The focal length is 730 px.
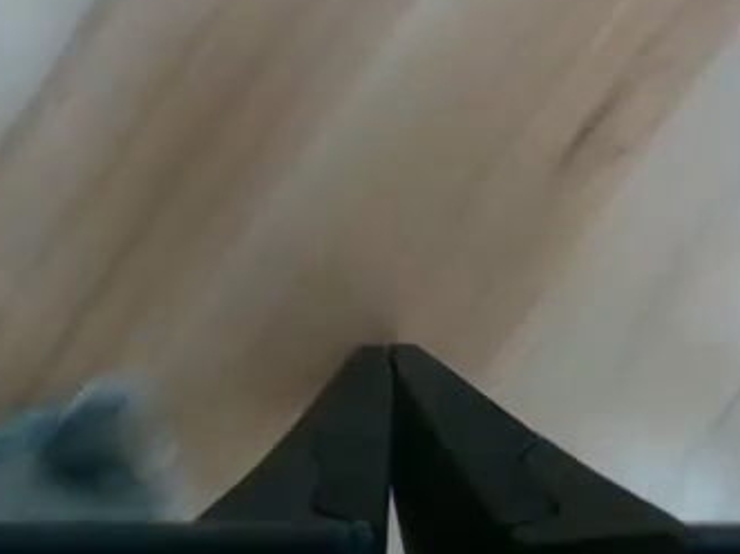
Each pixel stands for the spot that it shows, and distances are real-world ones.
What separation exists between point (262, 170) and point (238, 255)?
1.2 cm

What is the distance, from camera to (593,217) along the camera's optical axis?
115mm

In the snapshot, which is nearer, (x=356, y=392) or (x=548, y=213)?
(x=356, y=392)

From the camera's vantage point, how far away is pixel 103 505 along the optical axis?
10.2 centimetres

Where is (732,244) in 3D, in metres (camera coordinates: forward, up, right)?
(0.123, 0.006, 0.060)

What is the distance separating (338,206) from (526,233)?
0.030 metres

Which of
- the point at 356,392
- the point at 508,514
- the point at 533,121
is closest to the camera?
the point at 508,514

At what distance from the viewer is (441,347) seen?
4.42 inches

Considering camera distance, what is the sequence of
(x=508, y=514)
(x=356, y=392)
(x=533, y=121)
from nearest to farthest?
(x=508, y=514) < (x=356, y=392) < (x=533, y=121)

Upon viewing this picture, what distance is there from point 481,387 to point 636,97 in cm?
5.1

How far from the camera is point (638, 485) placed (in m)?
0.129

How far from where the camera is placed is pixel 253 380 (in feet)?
0.348

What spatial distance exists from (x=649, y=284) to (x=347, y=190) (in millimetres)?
53

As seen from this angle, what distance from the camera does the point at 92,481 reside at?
0.331 feet

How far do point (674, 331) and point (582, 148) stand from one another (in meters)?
0.036

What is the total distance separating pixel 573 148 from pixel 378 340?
0.042 m

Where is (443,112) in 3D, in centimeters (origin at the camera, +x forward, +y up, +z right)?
(10.4, 2.4, 1.0)

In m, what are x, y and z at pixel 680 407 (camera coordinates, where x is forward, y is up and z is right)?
(0.128, -0.022, 0.053)

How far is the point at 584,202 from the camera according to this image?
0.374 feet

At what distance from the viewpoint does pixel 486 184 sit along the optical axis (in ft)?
0.356

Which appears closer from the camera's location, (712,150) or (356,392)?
(356,392)

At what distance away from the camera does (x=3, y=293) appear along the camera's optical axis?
9.4 centimetres
